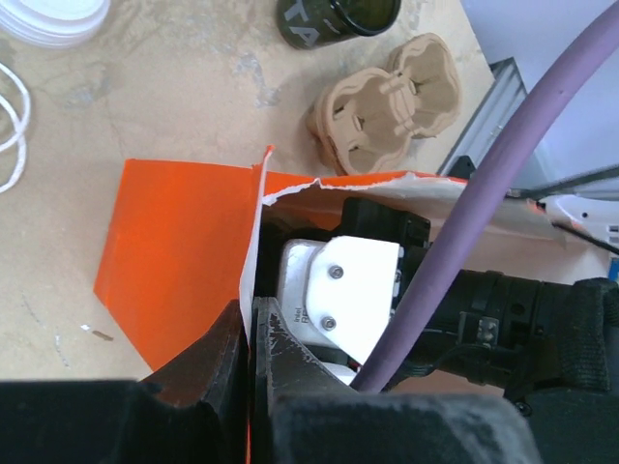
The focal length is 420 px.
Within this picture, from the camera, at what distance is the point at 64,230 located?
30.9 cm

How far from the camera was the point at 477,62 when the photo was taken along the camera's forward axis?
63.9 cm

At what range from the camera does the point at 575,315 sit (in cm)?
15.9

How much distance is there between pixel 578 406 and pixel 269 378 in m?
0.096

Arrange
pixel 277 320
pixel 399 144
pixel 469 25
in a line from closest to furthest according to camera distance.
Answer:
pixel 277 320
pixel 399 144
pixel 469 25

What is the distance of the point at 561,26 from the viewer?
610 millimetres

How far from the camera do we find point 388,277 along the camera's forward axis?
16.4 cm

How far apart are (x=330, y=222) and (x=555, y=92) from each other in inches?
6.77

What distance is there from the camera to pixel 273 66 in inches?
16.46

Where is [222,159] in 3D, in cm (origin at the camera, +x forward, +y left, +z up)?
(39.0, 8.3, 6.8)

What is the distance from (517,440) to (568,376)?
11.7 cm

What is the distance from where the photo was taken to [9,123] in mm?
281

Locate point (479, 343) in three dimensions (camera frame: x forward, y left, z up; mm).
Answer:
(196, -77, -51)

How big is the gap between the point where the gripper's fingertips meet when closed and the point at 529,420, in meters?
0.091

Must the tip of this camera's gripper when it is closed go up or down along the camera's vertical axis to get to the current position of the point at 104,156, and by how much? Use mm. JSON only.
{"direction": "up", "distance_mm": 88}

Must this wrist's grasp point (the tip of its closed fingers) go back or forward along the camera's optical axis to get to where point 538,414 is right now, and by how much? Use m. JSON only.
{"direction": "back", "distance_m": 0.021}

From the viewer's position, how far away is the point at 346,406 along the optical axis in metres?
0.033

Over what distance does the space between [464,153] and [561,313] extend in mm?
496

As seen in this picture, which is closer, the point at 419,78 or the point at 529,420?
the point at 529,420

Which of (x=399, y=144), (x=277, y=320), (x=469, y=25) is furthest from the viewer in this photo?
(x=469, y=25)

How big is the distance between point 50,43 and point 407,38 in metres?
0.416

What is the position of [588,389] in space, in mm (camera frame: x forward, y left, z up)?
(122, -78, -44)

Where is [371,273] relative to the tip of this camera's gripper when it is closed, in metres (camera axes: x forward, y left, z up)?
(0.016, -0.043, 0.010)

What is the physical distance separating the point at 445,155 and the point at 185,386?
588 mm

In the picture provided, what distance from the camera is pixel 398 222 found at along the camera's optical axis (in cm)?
24.9

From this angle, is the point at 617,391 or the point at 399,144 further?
the point at 399,144

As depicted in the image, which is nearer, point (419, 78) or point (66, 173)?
point (66, 173)
